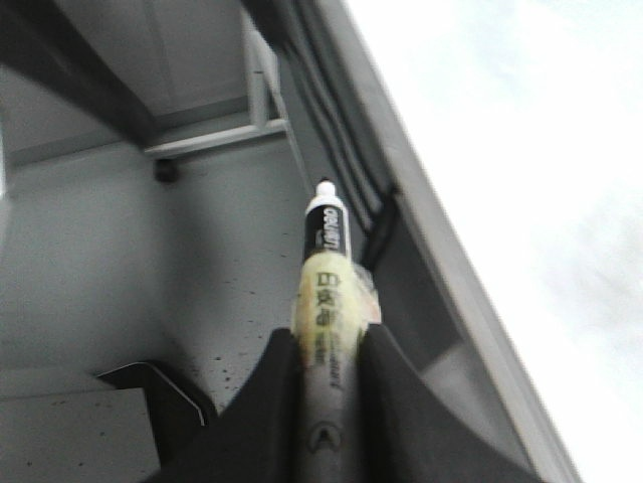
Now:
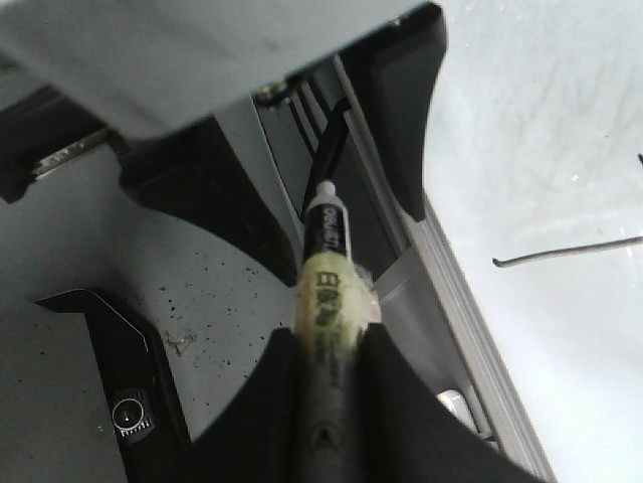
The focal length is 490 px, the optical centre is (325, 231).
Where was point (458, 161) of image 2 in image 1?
[519, 255]
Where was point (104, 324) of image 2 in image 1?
[162, 398]
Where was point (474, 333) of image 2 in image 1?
[552, 444]
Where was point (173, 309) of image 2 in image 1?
[227, 379]
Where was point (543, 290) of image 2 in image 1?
[626, 398]
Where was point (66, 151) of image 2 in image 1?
moved
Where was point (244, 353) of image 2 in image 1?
hidden
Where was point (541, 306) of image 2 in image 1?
[625, 416]
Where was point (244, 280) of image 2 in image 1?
hidden
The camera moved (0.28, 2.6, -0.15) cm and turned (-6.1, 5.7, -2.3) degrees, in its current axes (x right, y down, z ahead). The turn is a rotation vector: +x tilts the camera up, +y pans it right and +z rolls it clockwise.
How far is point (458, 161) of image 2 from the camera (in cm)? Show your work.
Match in image 1: (519, 255)
Lens distortion: small
Corrected for the turn = (519, 255) rotated by (6.1, -5.7, 2.3) degrees = (464, 209)
Parallax in y = 209 - 161 = 48 px
Pixels from centre = 209 - 231 = -22 px
Depth = (focal length * move down - pixels from centre * move ahead) / parallax = (490 * 2.6 - (-22) * (-0.15)) / 48 = (1274 - 3.3) / 48 = 1270.7 / 48 = 26.5 cm
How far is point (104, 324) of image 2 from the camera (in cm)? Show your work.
Match in image 1: (162, 398)
Lens distortion: small
Corrected for the turn = (162, 398) rotated by (6.1, -5.7, 2.3) degrees = (106, 339)
Parallax in y = 339 - 324 = 15 px
Pixels from centre = 339 - 231 = 108 px
Depth = (focal length * move down - pixels from centre * move ahead) / parallax = (490 * 2.6 - 108 * (-0.15)) / 15 = (1274 - (-16.2)) / 15 = 1290.2 / 15 = 86.0 cm
